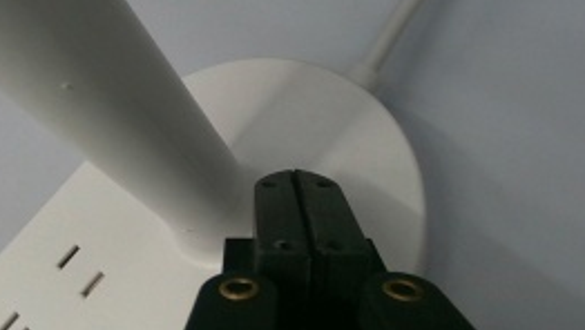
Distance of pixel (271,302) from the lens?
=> Roughly 6.3 cm
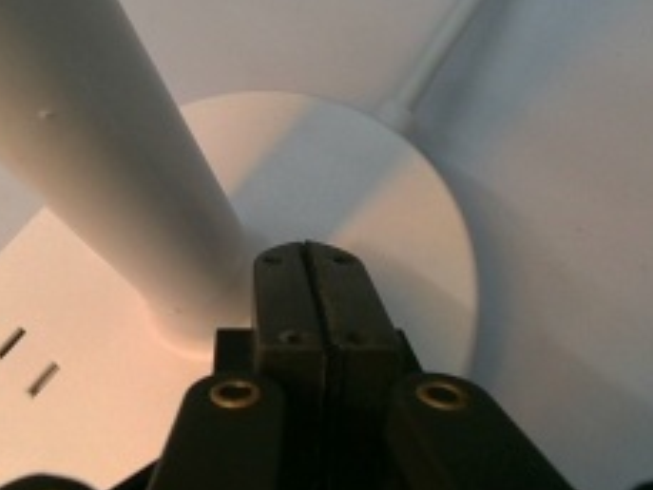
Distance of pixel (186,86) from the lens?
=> Roughly 19.0 cm
